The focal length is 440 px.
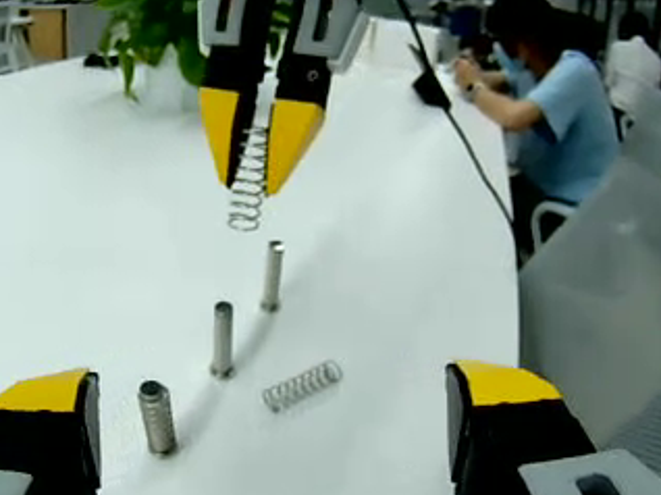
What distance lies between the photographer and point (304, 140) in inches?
7.81

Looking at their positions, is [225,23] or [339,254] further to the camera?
[339,254]

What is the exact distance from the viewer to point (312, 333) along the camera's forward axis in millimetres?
326

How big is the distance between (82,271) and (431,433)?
297mm

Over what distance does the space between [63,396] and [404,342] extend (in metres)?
0.274

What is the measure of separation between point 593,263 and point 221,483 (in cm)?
33.1

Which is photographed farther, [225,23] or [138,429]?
[138,429]

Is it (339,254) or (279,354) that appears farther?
(339,254)

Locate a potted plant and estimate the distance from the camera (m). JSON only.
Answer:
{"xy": [154, 21], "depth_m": 0.596}

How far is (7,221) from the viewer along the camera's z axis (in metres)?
0.361

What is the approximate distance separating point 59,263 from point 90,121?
1.305ft

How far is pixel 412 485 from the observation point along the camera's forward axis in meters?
0.228

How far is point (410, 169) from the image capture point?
62.8cm

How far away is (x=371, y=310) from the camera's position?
357 mm

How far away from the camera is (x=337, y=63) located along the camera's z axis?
18.9 centimetres

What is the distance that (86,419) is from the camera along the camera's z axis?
86 mm

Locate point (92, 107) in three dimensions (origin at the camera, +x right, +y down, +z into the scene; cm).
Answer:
(-43.5, -24.8, 69.1)

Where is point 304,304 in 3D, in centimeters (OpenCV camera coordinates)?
(-2.0, 4.6, 35.3)
